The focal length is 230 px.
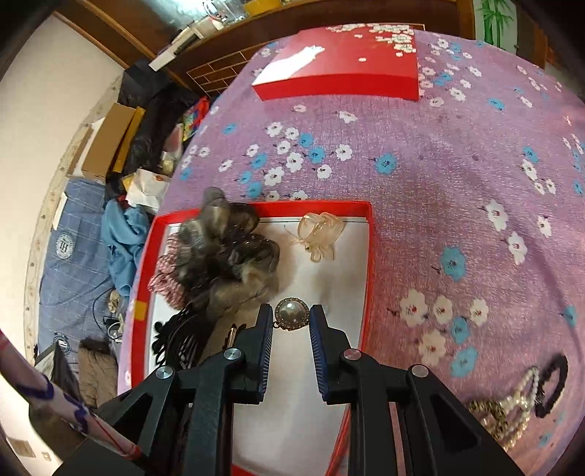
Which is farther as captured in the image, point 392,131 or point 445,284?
point 392,131

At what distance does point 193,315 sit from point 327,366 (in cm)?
14.5

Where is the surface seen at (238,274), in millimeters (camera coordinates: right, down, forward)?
(-38, 16, 167)

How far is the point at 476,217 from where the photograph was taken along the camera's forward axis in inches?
5.56

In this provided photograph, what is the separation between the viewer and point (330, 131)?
8.82 inches

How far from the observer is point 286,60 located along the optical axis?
26.0 cm

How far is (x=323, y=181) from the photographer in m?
0.210

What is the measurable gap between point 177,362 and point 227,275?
0.338ft

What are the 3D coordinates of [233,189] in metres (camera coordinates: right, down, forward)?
(-0.067, -0.077, 0.258)

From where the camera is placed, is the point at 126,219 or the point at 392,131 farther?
the point at 126,219

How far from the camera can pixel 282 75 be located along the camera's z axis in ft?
0.806

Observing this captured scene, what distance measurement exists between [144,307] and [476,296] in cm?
35.8

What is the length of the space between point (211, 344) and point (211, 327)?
0.064 feet

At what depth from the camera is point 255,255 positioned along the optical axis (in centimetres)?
17.4

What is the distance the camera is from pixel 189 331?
180mm

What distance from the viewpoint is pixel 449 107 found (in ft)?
0.564

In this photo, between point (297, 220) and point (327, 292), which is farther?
point (297, 220)

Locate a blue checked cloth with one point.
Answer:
(70, 264)
